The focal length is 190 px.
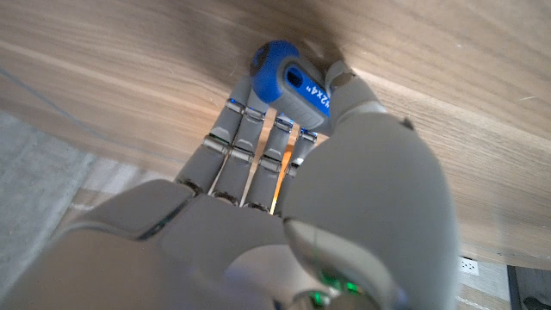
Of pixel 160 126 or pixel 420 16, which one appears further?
pixel 160 126

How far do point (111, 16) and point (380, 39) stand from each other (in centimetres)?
15.3

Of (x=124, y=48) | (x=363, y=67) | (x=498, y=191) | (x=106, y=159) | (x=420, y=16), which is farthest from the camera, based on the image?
(x=106, y=159)

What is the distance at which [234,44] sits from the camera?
110mm

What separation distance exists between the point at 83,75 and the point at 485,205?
0.395m

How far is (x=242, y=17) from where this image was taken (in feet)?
0.317

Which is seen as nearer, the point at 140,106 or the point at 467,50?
the point at 467,50

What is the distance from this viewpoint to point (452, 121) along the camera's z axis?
11.7cm

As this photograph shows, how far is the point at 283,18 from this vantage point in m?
0.092

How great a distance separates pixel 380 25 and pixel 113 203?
4.79 inches

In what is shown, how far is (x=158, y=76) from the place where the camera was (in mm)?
149

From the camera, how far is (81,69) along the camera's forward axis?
6.53 inches

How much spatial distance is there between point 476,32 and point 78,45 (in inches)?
9.41

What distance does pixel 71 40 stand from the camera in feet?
0.463

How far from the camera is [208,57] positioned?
0.123 metres

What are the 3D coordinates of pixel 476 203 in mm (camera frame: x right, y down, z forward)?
(203, 40, 189)

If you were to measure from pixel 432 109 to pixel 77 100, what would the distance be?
1.074 ft

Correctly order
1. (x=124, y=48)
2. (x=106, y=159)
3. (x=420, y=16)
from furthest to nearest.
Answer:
(x=106, y=159), (x=124, y=48), (x=420, y=16)

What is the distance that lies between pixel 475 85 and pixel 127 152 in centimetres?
42.1

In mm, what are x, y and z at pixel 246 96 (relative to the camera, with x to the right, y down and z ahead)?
(-16, -37, 119)

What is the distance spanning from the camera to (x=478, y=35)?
79 mm

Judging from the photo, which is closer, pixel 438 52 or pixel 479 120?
pixel 438 52

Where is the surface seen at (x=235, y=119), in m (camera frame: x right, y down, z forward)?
(-0.022, -0.022, 0.113)
